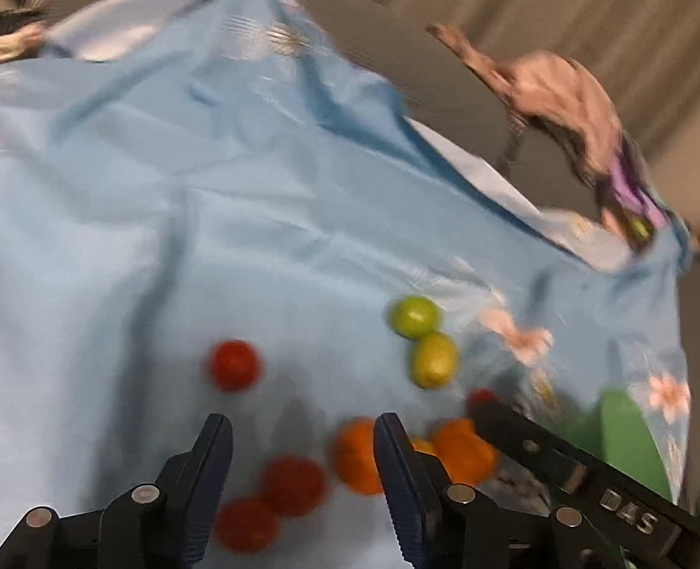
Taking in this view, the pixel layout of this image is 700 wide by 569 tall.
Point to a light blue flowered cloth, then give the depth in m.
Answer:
(112, 249), 0.168 m

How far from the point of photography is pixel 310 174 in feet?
1.120

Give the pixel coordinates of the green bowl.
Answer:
(624,439)

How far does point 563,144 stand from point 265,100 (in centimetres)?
52.6

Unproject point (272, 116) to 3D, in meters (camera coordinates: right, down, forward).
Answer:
(-0.084, -0.195, 0.398)

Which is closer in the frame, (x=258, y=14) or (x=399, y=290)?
(x=399, y=290)

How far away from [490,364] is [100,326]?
27.6cm

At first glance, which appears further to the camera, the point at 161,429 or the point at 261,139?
the point at 261,139

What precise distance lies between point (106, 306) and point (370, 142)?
0.432m

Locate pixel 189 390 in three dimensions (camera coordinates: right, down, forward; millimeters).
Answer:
(-81, 53, 173)

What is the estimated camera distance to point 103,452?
0.367 ft

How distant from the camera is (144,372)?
0.534 feet

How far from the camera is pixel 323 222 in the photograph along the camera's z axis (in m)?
0.273

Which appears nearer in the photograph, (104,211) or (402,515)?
(402,515)

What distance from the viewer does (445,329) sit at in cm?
31.2

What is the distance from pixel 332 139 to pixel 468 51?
299mm

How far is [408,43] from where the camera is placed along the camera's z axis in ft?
1.568

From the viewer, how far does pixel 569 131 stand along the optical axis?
0.564 m

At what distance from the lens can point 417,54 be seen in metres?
0.484
